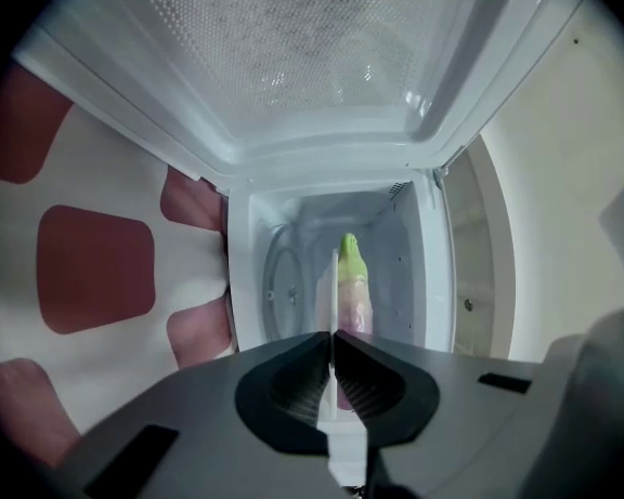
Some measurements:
Query: Along the viewing direction, how far away is the eggplant at pixel <351, 277>, in cm?
Result: 12.7
Query: Taking 22 cm as the threshold, is pixel <382, 268> beyond it from the camera? True or false?
Result: true
Query: how far away is pixel <377, 133> from the eggplant at pixel <351, 277>
Answer in cm.
Result: 11.5
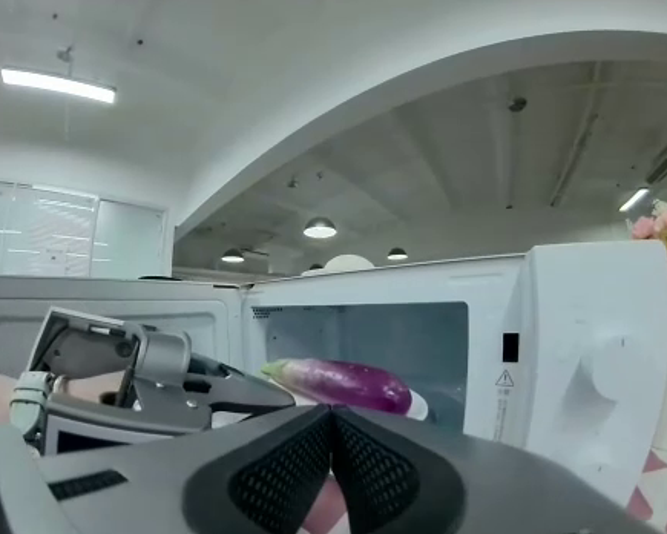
Query: Along the viewing direction, how far away is the eggplant at pixel <341, 382>, in cm?
Result: 18.1
Query: Taking 4 cm as the threshold, is pixel <262, 467> beyond it from the camera? True or false?
Result: true
Query: how far away is the eggplant at pixel <341, 382> from pixel <276, 474>
Answer in cm.
Result: 12.8
